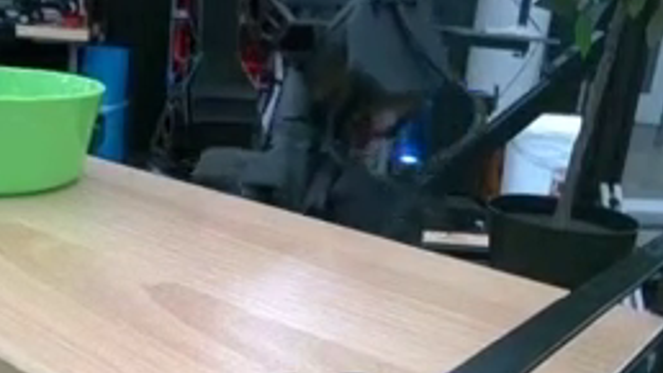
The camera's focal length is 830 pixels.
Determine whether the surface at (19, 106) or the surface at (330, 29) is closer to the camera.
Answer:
Should be the surface at (19, 106).
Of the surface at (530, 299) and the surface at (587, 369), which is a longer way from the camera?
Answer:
That would be the surface at (530, 299).
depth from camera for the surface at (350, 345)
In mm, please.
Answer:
Roughly 250 millimeters from the viewpoint.
